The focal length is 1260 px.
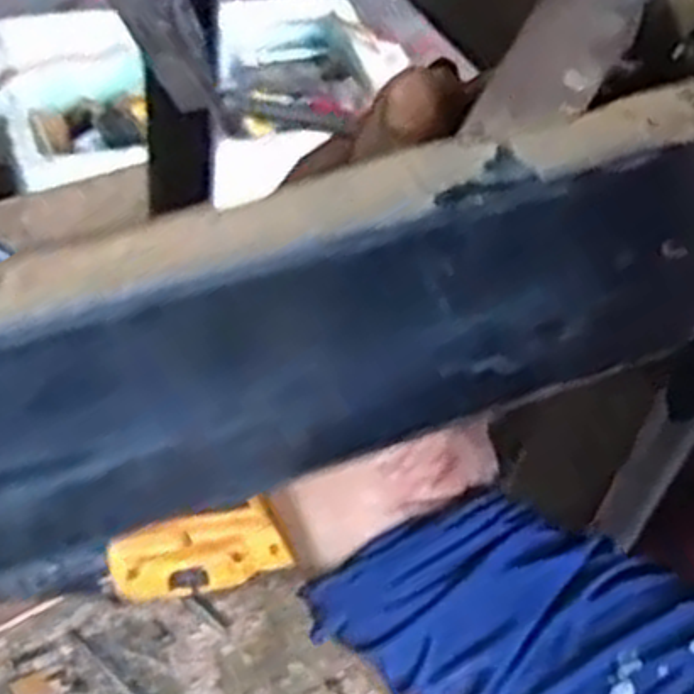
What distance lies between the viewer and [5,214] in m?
0.87

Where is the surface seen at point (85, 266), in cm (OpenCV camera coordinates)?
(-4.9, -1.5, 23.9)

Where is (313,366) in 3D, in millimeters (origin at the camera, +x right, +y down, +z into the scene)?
(-7, 4, 267)

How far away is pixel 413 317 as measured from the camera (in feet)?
0.89

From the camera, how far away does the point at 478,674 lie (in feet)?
1.00

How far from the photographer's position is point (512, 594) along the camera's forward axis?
310 millimetres

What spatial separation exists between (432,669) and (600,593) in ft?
0.15

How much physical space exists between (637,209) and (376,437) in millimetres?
78

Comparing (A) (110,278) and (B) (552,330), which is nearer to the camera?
(A) (110,278)

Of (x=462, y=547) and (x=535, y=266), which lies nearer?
(x=535, y=266)

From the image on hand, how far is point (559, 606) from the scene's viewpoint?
0.31 metres

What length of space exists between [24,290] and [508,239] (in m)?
0.10

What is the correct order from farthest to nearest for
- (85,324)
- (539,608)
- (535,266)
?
(539,608), (535,266), (85,324)

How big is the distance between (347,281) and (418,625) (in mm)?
100

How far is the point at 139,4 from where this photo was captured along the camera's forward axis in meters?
0.32

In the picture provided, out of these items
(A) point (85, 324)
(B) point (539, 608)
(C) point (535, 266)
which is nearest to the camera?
(A) point (85, 324)

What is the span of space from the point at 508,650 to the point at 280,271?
0.12 metres

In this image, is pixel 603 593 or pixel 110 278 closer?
pixel 110 278

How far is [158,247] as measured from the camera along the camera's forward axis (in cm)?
24.3

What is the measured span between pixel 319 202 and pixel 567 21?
0.09m

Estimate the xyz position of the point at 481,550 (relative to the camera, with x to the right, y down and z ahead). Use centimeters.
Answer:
(3.4, 5.2, 31.6)

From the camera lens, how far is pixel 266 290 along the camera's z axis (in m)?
0.25

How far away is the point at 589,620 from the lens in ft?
1.01
